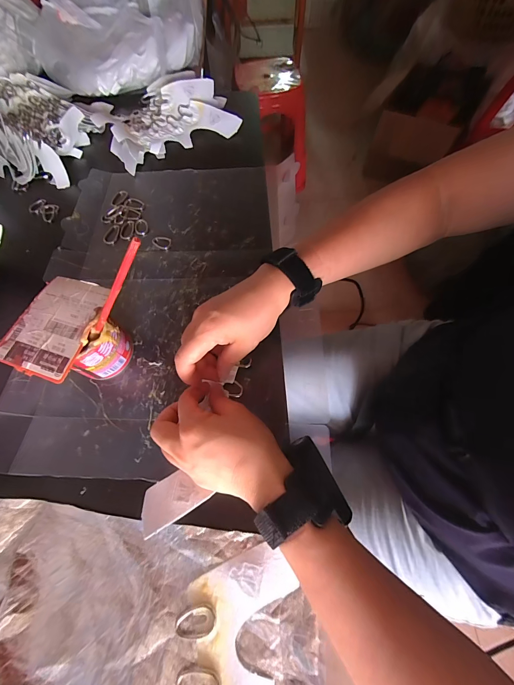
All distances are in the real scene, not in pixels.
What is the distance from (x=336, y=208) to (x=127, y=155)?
41.82 inches

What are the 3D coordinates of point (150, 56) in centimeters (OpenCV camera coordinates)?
(-20.0, -54.1, 48.6)

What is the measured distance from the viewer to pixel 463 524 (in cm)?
31.5

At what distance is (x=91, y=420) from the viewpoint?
31.0 cm

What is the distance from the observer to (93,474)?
28.7cm

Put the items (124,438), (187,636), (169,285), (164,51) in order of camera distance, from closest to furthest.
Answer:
(187,636) < (124,438) < (169,285) < (164,51)

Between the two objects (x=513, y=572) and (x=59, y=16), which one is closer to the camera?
(x=513, y=572)

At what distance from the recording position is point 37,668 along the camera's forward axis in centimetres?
24.3

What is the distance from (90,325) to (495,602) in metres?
0.498

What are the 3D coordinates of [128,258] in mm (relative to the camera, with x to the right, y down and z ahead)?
(-92, -61, 198)

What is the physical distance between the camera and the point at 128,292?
36.2cm

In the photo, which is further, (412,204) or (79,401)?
(79,401)

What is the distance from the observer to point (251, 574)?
0.257 meters

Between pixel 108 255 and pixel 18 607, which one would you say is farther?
pixel 108 255

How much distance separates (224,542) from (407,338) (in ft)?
1.223

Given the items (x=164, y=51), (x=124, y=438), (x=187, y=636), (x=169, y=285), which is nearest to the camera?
(x=187, y=636)

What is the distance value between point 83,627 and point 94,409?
6.85 inches

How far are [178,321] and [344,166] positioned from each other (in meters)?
1.479

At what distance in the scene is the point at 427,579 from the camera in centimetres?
37.7

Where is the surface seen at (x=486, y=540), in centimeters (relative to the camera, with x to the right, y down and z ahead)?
(21.3, 18.2, 30.8)

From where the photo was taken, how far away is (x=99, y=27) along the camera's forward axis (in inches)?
19.91

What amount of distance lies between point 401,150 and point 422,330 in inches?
49.03

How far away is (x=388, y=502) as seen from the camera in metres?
0.403
